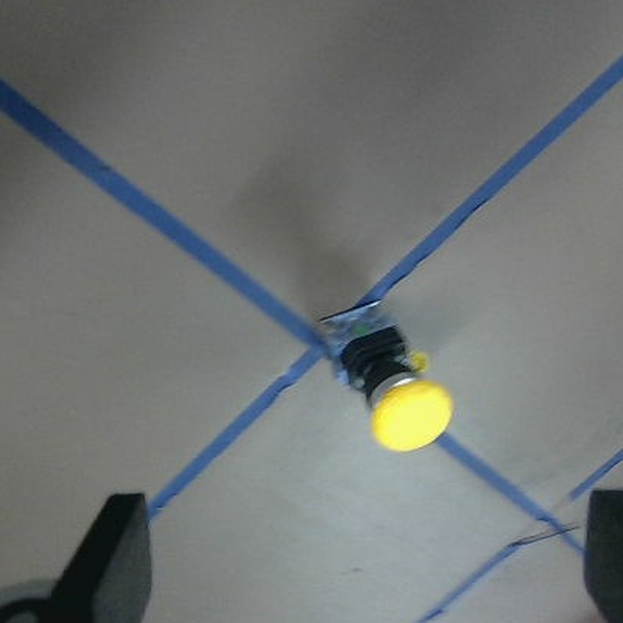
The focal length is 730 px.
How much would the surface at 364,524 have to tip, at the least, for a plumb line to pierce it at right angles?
0 degrees
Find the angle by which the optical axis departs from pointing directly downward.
34 degrees
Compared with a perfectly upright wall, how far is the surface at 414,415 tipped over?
84 degrees
